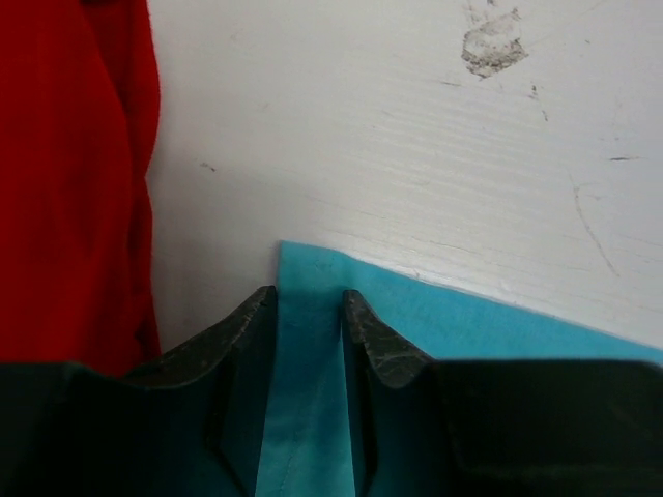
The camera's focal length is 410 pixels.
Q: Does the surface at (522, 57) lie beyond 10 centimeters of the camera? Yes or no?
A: yes
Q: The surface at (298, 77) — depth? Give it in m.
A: about 0.155 meters
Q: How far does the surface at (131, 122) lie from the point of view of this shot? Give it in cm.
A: about 12.1 centimeters
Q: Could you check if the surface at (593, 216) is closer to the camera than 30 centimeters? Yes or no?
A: yes
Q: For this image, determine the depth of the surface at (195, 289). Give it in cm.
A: about 15.0 centimeters
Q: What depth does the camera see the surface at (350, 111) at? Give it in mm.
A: about 156 millimeters
